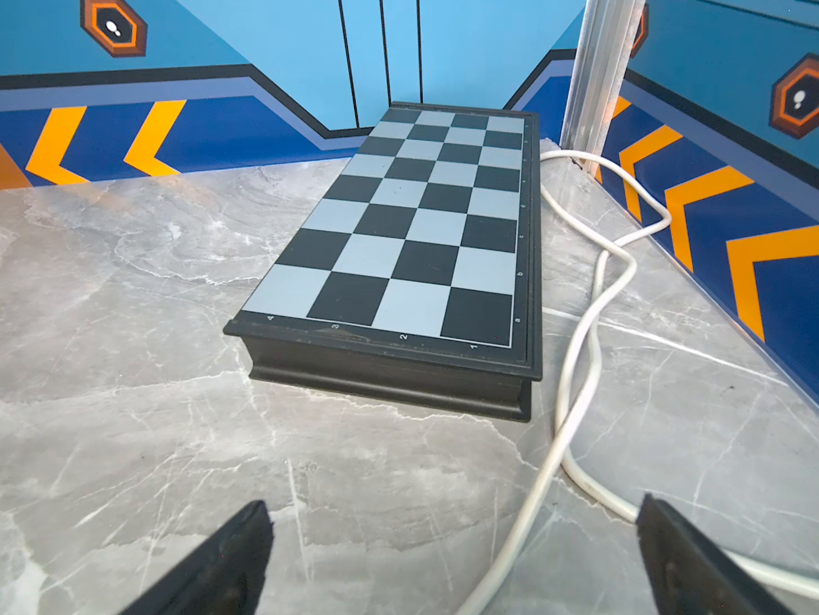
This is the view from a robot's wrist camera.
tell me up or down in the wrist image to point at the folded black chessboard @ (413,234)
up
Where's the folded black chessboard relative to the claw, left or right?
left
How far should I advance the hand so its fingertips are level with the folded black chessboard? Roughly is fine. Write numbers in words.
eighteen centimetres
